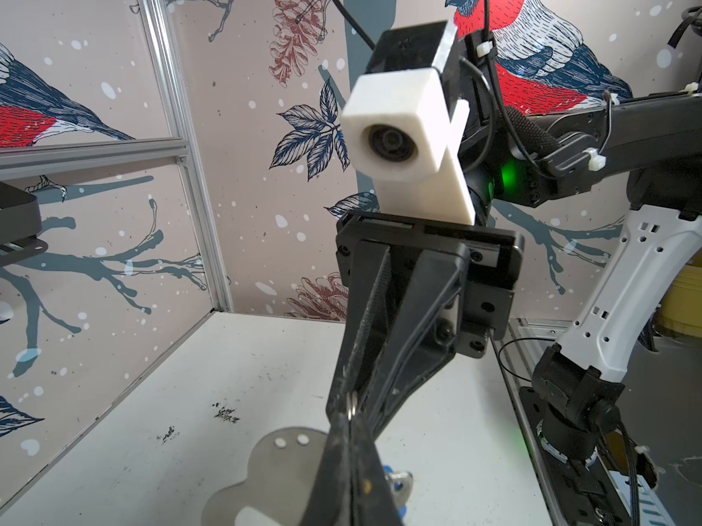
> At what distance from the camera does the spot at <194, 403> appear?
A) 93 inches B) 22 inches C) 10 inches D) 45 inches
B)
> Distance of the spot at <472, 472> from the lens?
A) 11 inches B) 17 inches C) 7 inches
B)
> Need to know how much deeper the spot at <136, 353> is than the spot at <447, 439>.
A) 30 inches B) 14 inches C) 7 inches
C)
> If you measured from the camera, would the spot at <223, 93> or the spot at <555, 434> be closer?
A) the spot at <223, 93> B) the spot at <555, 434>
B)
